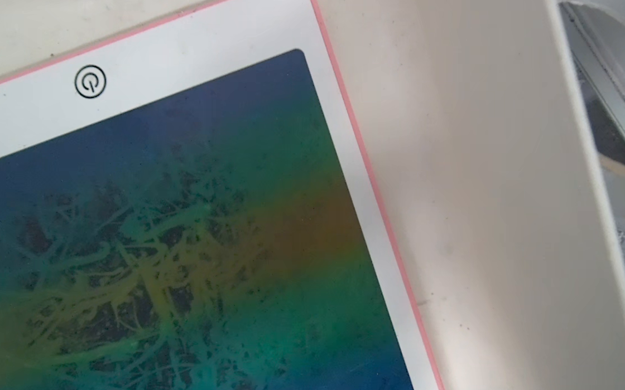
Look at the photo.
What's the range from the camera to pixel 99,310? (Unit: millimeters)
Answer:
About 151 mm.
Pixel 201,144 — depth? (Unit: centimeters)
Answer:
About 15.6 cm.
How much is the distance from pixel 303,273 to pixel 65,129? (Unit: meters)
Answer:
About 0.109 m.
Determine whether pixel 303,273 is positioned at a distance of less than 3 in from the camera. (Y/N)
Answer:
N.
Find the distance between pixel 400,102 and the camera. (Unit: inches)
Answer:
About 6.0 in.
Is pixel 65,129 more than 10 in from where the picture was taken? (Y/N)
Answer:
N.
